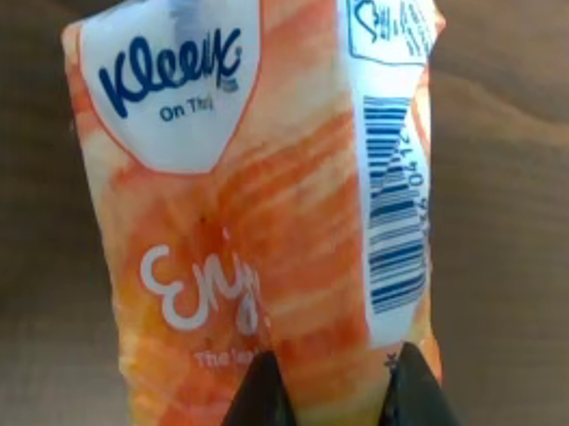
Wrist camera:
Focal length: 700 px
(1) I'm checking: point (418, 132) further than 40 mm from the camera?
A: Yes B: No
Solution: A
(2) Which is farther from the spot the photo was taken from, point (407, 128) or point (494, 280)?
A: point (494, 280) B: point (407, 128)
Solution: A
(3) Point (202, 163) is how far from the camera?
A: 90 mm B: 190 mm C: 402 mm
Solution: A
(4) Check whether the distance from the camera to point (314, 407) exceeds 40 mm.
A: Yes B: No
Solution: A
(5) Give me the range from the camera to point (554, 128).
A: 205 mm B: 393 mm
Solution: A
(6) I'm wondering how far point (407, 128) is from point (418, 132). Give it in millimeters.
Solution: 2 mm
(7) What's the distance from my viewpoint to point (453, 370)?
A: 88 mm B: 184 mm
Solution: B
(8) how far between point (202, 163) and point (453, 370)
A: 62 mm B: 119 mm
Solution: B
